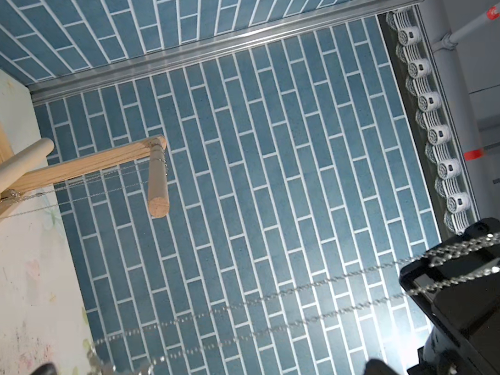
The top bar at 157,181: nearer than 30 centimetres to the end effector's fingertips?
Yes.
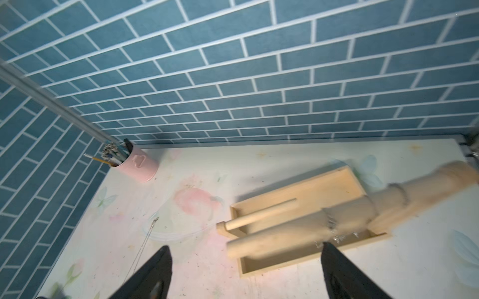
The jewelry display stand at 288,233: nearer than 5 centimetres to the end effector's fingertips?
No.
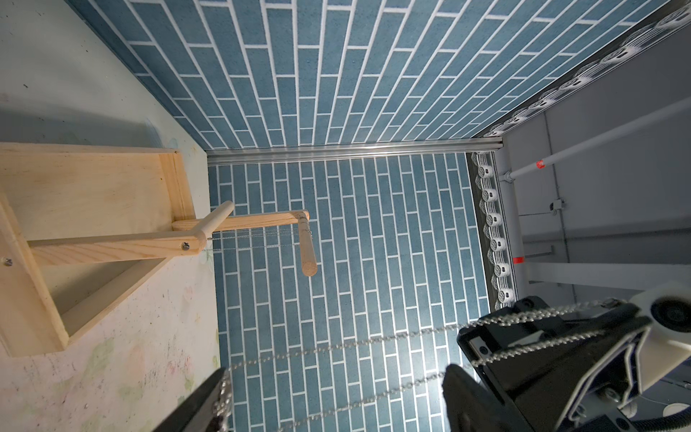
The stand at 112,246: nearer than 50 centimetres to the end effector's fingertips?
Yes.
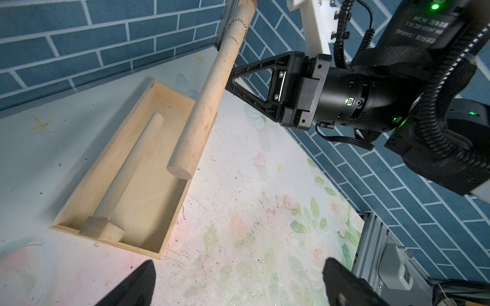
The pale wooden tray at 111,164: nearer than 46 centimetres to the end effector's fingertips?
Yes.
